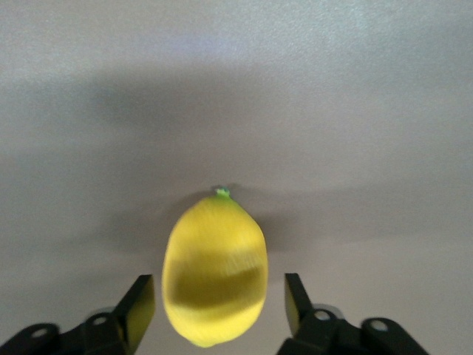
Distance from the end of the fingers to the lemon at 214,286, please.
2.3 centimetres
